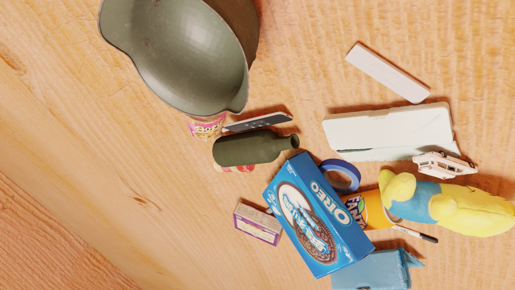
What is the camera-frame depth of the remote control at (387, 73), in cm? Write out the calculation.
Edge pixels: (350, 50), (425, 99)
True size across the line of sight ≈ 13.1 cm
Size in the image = √((425 - 350)² + (99 - 50)²) = 90 px
Focal length ≈ 370 px
Depth = focal length · true size / size in the image = 370 · 13.1 / 90 = 53.9 cm
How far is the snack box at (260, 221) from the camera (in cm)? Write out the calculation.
Edge pixels: (233, 212), (280, 234)
True size across the line of sight ≈ 15.2 cm
Size in the image = √((280 - 233)² + (234 - 212)²) = 52 px
Depth = focal length · true size / size in the image = 370 · 15.2 / 52 = 108.2 cm
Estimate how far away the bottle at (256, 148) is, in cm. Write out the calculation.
Edge pixels: (212, 151), (299, 142)
True size across the line of sight ≈ 18.3 cm
Size in the image = √((299 - 212)² + (151 - 142)²) = 87 px
Depth = focal length · true size / size in the image = 370 · 18.3 / 87 = 77.8 cm
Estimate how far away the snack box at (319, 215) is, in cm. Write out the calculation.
Edge pixels: (284, 163), (355, 263)
True size across the line of sight ≈ 26.4 cm
Size in the image = √((355 - 284)² + (263 - 163)²) = 123 px
Depth = focal length · true size / size in the image = 370 · 26.4 / 123 = 79.4 cm
